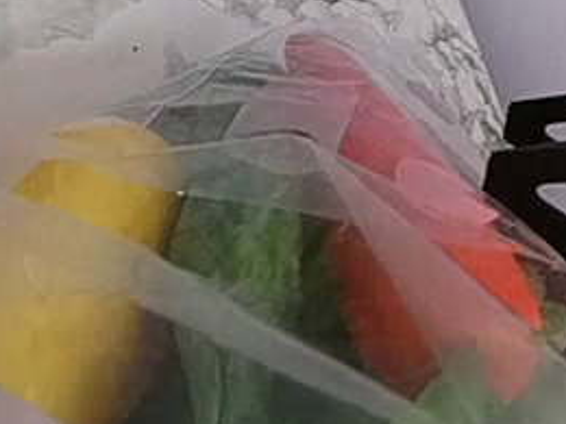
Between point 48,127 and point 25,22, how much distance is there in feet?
0.12

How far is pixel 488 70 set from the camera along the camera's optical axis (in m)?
0.69

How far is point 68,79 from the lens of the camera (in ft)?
0.77

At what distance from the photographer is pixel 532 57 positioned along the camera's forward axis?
666 millimetres

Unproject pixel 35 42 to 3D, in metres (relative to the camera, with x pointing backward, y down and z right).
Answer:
(-0.230, -0.057, -0.081)

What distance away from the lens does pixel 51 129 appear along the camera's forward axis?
22.3cm

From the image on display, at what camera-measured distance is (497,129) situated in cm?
60.6

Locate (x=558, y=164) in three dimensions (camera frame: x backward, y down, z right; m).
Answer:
(-0.189, -0.014, 0.073)

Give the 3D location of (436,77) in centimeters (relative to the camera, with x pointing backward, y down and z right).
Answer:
(-52.3, -10.0, 10.9)

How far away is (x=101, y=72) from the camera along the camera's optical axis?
250 millimetres

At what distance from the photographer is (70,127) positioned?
0.754ft

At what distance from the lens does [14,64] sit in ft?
0.72

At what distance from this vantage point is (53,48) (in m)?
0.23
